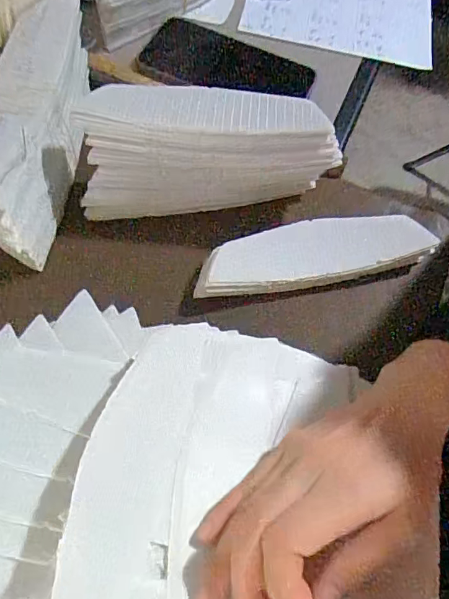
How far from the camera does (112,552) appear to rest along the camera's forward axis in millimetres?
243

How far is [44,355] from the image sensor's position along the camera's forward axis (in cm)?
31.8

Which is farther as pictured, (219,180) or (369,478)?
(219,180)

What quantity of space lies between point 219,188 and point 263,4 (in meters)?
0.267

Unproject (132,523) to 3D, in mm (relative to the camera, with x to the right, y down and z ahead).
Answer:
(-48, 117, 252)

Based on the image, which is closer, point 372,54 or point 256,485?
point 256,485

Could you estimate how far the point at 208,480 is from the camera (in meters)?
0.273

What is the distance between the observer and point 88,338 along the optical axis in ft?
1.073

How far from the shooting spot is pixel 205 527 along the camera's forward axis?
25.0 cm

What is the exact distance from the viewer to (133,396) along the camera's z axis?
28.7cm

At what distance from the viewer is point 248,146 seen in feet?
1.094

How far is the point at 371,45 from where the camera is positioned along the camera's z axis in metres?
0.470

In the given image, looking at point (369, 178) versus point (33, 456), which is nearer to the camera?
point (33, 456)

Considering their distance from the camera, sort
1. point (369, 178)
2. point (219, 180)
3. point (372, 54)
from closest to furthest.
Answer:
1. point (219, 180)
2. point (372, 54)
3. point (369, 178)

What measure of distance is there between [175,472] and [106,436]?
0.044m

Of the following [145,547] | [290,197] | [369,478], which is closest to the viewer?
[369,478]

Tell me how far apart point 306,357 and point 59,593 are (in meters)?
0.192

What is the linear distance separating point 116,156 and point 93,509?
0.238 m

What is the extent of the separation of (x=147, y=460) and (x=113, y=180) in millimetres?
207

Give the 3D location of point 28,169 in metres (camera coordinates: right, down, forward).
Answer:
(-0.139, -0.093, 0.337)

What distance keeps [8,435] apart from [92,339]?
0.249 feet

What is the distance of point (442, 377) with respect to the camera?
0.296 metres

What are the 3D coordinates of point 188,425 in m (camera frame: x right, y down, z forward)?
(-0.021, 0.076, 0.289)
